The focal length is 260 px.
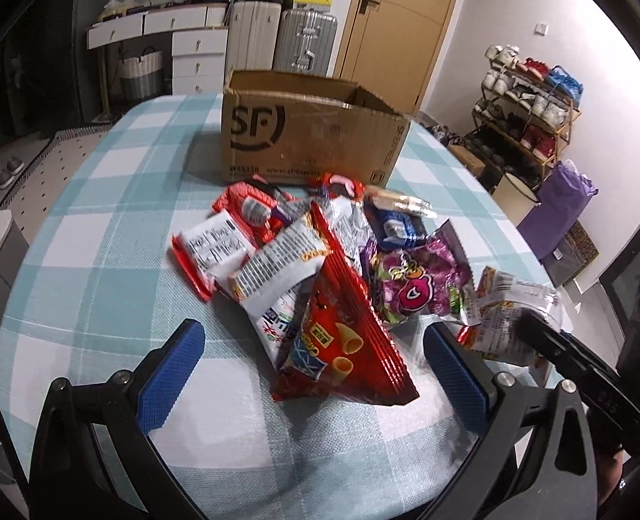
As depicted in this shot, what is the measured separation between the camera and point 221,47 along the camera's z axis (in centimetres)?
135.4

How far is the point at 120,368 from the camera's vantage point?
163mm

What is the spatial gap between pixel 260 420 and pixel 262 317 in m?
0.09

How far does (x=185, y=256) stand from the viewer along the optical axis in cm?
23.5

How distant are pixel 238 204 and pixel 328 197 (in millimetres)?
106

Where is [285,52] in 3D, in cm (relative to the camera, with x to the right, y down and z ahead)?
(-25.3, -156.0, 151.4)

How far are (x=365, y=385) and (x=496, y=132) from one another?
2.46 m

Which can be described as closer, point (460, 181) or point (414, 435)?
point (414, 435)

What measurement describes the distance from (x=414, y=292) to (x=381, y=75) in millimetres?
3023

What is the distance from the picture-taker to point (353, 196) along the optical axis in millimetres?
323

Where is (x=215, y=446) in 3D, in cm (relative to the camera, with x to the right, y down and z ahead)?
(-7.8, 14.3, 15.1)

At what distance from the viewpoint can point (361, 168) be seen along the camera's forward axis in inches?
14.12

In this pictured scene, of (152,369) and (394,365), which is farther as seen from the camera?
(394,365)

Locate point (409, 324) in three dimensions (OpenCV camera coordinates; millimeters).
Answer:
(95, 69, 260)

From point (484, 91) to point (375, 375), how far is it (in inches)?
102.69

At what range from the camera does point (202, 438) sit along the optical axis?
152 mm

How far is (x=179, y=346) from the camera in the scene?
0.281 ft

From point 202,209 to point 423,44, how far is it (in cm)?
318.9

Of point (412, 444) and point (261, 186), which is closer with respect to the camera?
point (412, 444)

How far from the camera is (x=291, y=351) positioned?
0.17m

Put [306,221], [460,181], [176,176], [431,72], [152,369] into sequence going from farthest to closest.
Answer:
[431,72]
[460,181]
[176,176]
[306,221]
[152,369]

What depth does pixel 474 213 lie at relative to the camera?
445 millimetres

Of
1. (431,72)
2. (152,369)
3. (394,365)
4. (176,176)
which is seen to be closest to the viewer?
(152,369)
